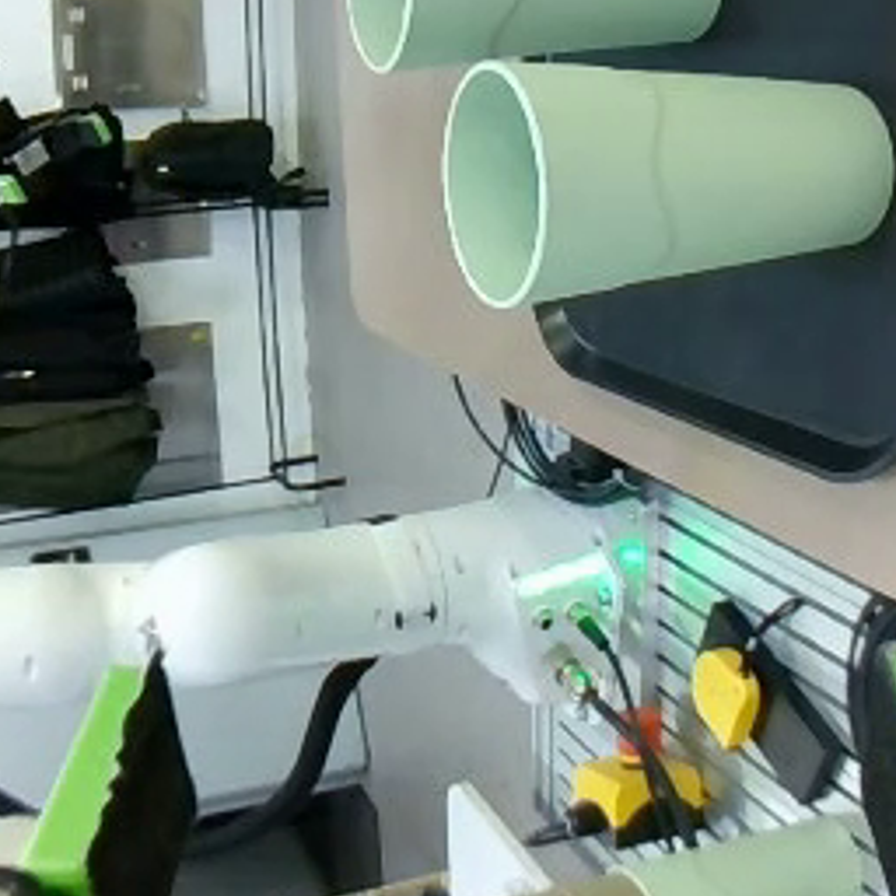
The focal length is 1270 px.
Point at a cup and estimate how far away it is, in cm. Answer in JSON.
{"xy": [593, 180], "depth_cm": 41.0}
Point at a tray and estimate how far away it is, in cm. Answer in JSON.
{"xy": [792, 355], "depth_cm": 55.4}
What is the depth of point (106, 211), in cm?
374.2
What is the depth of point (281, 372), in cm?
415.5
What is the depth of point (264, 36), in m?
4.113
